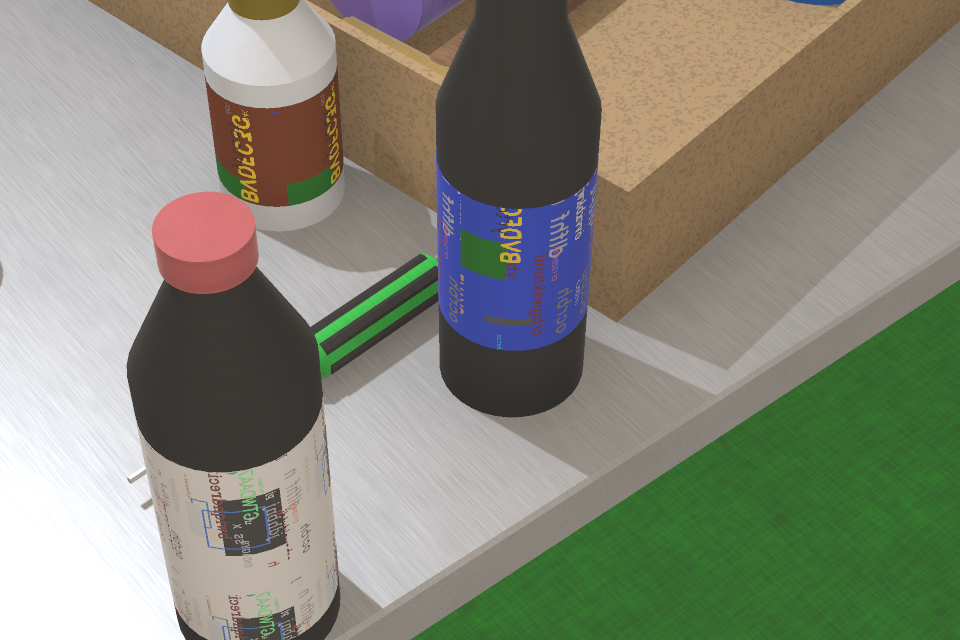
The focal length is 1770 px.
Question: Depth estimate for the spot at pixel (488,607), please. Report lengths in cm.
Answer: 162 centimeters.

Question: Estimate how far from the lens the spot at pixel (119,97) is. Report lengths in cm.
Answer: 85 centimeters.

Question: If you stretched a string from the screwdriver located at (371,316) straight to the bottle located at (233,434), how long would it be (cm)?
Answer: 19 centimeters.

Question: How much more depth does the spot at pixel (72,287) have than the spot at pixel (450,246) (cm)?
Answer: 10 centimeters.

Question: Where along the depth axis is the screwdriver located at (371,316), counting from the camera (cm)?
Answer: 73 centimeters.

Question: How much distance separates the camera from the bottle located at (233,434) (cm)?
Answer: 54 centimeters.

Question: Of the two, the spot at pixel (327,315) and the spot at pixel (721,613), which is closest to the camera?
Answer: The spot at pixel (327,315).

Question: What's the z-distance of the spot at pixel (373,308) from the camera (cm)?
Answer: 73 centimeters.

